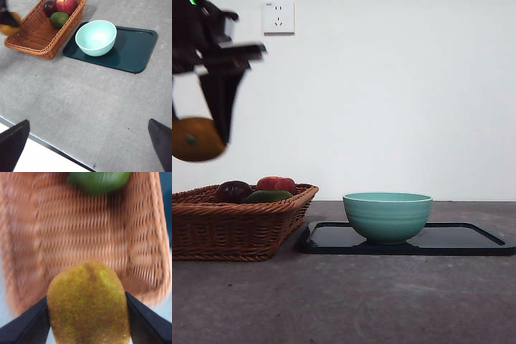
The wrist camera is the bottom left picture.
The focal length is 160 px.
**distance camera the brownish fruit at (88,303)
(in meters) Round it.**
0.09m

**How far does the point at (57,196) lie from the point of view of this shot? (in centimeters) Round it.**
25cm

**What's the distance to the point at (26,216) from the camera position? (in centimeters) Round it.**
23cm

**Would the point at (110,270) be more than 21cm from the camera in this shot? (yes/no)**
No

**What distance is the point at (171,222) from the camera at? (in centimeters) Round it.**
26cm

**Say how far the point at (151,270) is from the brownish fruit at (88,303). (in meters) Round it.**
0.14m

